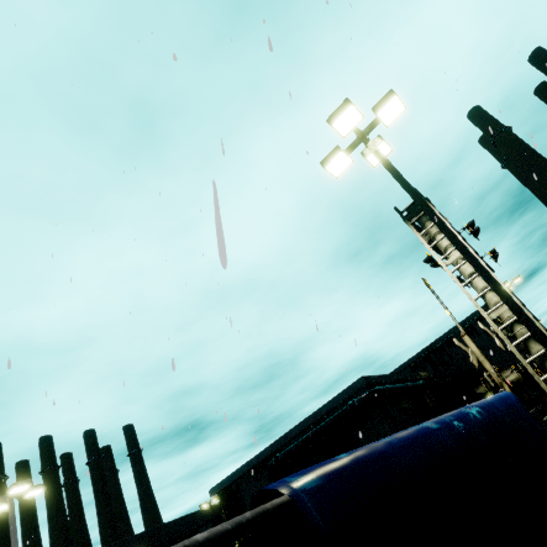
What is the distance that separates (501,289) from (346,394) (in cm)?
2910

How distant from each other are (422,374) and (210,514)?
185 ft

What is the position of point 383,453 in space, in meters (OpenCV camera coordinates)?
(0.40, 0.65, 1.39)

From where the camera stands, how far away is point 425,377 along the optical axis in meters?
45.4

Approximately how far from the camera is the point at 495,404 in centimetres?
308

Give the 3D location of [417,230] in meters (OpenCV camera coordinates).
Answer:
(4.45, -1.33, 11.70)

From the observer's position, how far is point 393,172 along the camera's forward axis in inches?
357

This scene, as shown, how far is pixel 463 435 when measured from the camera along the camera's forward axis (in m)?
2.05

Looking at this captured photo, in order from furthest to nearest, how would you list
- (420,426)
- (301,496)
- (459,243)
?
(459,243) → (420,426) → (301,496)

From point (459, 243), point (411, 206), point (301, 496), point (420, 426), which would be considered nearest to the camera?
point (301, 496)

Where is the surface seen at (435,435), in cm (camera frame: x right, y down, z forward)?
(78, 77, 181)

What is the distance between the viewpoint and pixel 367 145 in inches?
381

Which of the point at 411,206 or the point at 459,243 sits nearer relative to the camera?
the point at 459,243

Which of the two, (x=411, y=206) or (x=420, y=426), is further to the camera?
(x=411, y=206)

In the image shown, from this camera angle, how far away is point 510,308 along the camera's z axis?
23.0 ft

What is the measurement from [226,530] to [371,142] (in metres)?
9.88

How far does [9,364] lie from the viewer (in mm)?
3543

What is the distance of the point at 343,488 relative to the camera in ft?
3.63

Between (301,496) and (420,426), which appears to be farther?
(420,426)

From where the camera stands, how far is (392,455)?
142 centimetres

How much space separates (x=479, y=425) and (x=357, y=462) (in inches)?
60.8

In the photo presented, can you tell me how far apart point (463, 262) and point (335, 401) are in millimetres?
27375

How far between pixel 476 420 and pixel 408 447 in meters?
1.16
